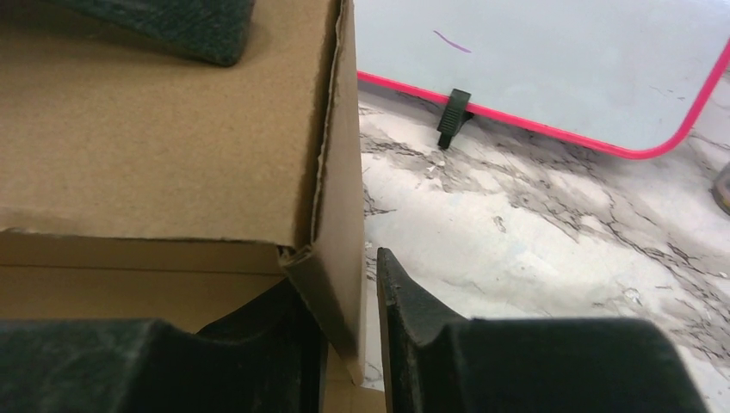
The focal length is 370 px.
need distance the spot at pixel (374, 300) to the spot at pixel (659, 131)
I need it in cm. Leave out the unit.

20.1

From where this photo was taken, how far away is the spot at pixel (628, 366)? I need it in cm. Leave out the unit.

3.0

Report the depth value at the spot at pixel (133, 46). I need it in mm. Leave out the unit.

60

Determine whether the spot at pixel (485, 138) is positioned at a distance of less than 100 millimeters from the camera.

no

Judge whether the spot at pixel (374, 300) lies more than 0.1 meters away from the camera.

yes

